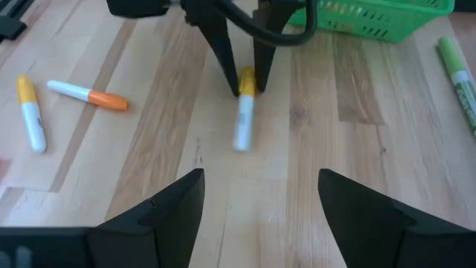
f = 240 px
**Question:** If something is placed just right of the yellow-capped marker located at 25,90 in the picture, is it on the side of the yellow-capped marker located at 25,90 that faces the orange-capped white marker located at 109,100?
**Answer:** yes

**Question:** If the yellow-capped marker located at 25,90 were moved farther out on its current side of the gripper, which way would it go in the image, left or right?
**Answer:** left

**Question:** Would turning the camera to the right make the orange-capped white marker located at 109,100 drift toward the edge of the frame?
**Answer:** yes

